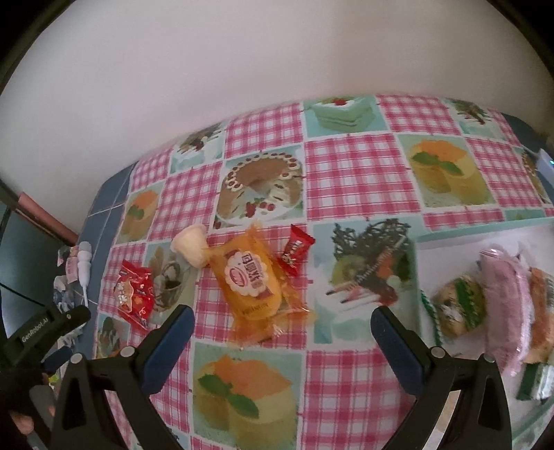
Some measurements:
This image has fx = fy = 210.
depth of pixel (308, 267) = 20.0 centimeters
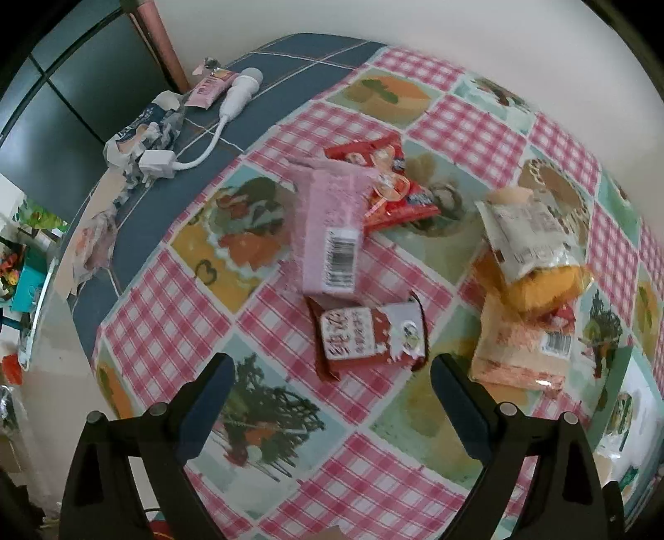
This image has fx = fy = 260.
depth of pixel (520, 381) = 13.8 centimeters
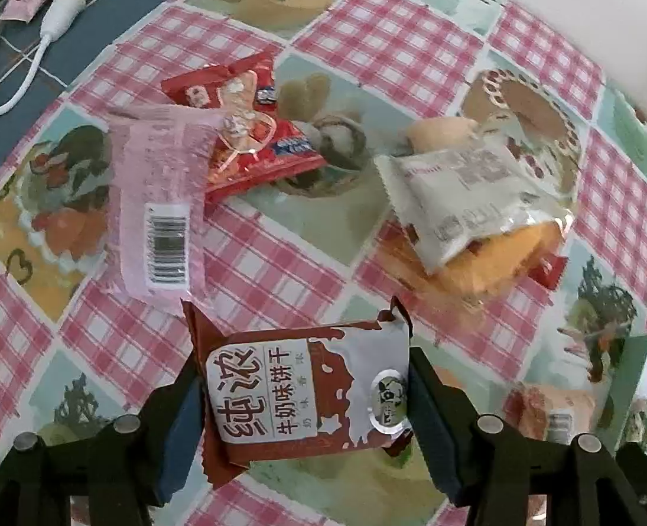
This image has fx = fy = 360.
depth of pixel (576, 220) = 22.9 centimeters
